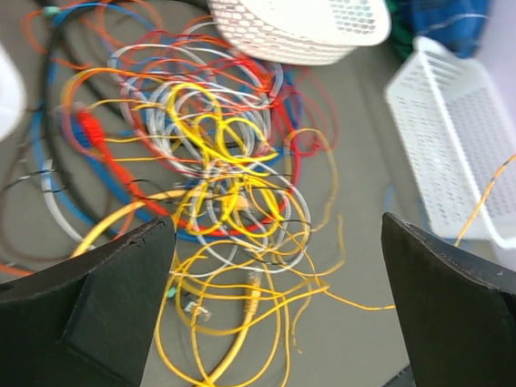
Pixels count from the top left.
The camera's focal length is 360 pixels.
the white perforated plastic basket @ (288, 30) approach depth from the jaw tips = 28.0 cm
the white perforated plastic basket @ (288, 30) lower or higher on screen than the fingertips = higher
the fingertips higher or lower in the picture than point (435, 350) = higher
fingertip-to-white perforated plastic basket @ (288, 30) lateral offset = 1.2 cm to the right
